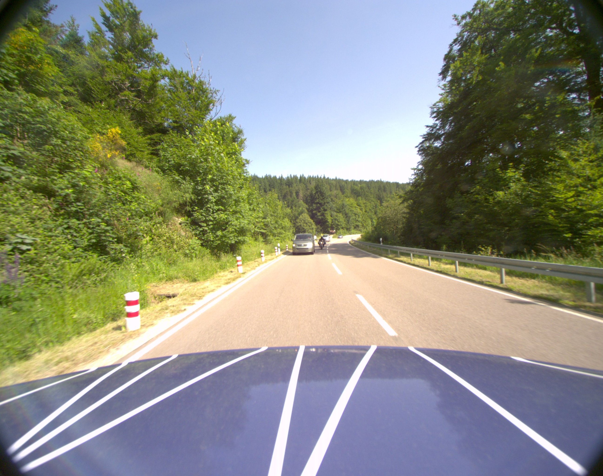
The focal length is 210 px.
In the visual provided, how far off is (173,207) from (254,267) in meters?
5.09

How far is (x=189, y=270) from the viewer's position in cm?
886

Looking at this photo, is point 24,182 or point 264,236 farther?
point 264,236

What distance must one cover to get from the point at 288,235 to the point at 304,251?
67.4 ft

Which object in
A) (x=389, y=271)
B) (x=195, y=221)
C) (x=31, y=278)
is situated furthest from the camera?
(x=195, y=221)

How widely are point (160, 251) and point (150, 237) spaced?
0.73 meters

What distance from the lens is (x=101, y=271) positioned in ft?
19.3

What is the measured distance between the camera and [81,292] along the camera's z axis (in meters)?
5.34

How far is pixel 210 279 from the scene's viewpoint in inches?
336

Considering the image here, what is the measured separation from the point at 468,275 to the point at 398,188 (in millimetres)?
58681

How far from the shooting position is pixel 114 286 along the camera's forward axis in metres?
6.07

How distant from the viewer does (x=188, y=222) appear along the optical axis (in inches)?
458

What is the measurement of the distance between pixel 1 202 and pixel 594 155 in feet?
69.0

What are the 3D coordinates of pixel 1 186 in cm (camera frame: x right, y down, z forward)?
(-872, -155, 613)

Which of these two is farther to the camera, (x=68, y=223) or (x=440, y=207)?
(x=440, y=207)

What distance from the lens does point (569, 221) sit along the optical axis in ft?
29.1

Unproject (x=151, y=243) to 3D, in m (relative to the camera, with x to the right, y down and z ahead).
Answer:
(-6.64, 0.14, 9.28)

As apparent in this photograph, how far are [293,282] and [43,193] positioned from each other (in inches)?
333

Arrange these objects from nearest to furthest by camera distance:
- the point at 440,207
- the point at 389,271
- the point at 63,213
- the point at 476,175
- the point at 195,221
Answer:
the point at 63,213
the point at 389,271
the point at 195,221
the point at 476,175
the point at 440,207

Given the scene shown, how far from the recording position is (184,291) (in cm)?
748

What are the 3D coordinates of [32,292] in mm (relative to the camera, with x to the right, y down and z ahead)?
(-6100, 1181, 4784)

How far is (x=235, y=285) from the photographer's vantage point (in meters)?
7.70

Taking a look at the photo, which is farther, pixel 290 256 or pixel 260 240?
pixel 260 240
